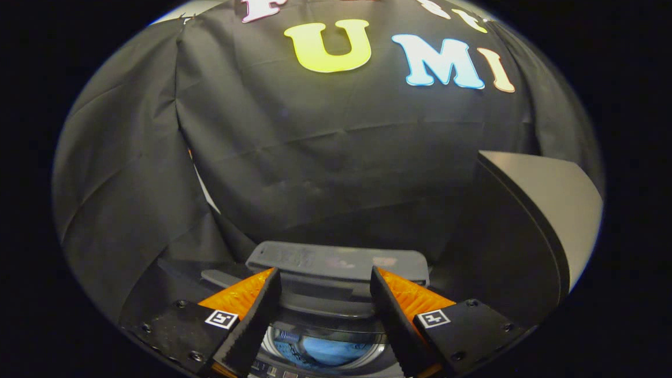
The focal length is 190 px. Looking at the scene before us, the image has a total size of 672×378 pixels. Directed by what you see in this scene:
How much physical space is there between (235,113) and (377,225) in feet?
2.664

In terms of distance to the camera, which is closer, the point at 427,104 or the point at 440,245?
the point at 427,104

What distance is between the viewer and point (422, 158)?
27.67 inches

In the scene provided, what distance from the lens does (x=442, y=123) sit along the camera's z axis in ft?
2.055

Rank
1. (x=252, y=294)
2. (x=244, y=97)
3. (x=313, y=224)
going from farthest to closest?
(x=313, y=224) > (x=244, y=97) > (x=252, y=294)

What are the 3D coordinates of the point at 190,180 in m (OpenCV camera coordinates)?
(-0.539, -0.048, 0.556)

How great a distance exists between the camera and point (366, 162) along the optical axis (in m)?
0.726

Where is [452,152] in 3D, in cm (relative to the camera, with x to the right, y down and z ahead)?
(48.6, -17.9, 67.2)

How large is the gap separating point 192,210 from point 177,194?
0.300 ft

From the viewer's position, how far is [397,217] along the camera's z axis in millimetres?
832

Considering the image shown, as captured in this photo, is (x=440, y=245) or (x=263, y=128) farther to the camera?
(x=440, y=245)

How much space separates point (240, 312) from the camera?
0.069 meters

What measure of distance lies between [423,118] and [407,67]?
246mm

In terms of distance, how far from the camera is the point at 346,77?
0.586 m

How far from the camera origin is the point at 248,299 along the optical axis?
8.5cm

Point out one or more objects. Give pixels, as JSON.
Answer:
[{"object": "pale flat board", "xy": [549, 203]}, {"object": "blue clothes", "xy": [327, 350]}, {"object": "grey lid", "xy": [337, 260]}]

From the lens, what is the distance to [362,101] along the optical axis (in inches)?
24.67

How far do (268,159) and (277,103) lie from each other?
0.820 feet
